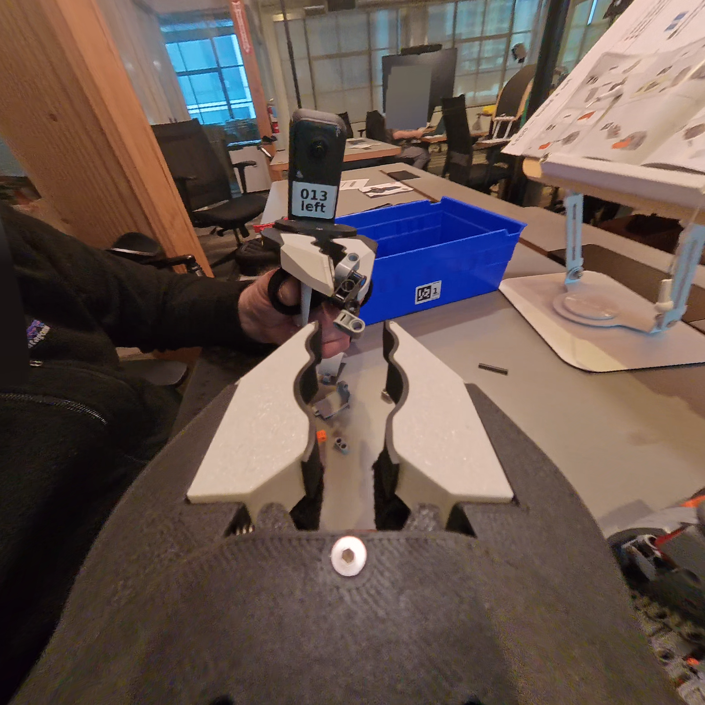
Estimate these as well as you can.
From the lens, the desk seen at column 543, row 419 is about 11.2 inches away.
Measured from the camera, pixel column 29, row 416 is 8.0 inches away.
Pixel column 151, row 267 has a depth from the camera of 16.3 inches.
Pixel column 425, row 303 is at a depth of 17.5 inches.
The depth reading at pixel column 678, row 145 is 9.8 inches.
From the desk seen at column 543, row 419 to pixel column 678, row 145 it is 10.2 inches.
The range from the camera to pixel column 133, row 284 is 15.0 inches.
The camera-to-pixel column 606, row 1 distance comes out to 189.3 inches.
